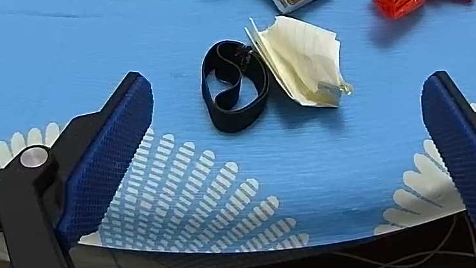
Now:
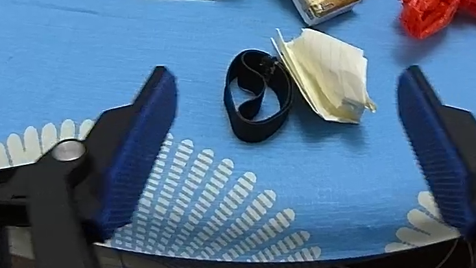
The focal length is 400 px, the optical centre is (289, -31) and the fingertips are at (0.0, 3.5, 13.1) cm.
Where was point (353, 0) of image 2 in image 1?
out of view
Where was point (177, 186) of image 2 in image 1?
[160, 181]
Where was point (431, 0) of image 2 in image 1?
out of view
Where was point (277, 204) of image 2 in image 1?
[260, 193]
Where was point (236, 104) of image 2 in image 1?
[213, 95]
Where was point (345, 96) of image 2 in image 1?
[321, 80]
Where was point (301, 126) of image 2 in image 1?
[279, 113]
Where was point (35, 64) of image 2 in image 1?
[18, 71]
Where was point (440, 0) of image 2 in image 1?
out of view
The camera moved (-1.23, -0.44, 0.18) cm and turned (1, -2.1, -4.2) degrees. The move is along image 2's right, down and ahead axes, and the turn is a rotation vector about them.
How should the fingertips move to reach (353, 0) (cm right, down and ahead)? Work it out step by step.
Match in image 1: out of view, so can't triangulate
Estimated depth ≈ 35.3 cm
Right of the camera = (x - centre x) * depth / focal length = (353 - 289) * 35.3 / 400 = 5.6 cm
Down from the camera = (y - centre y) * depth / focal length = (0 - (-31)) * 35.3 / 400 = 2.7 cm
Offset = (right, down, depth) - fingertips = (5.6, 2.7, 35.3) - (0.0, 3.5, 13.1) = (5.6, -0.8, 22.2) cm
Between the fingers? no
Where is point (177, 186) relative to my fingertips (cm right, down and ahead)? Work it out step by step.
Match in image 1: (160, 181)
Lens distortion: too large to triangulate
Estimated depth ≈ 20.8 cm
Right of the camera ≈ -6.7 cm
Down from the camera ≈ 13.1 cm
Offset = (right, down, depth) - fingertips = (-6.7, 13.1, 20.8) - (0.0, 3.5, 13.1) = (-6.7, 9.6, 7.7) cm
Between the fingers? no
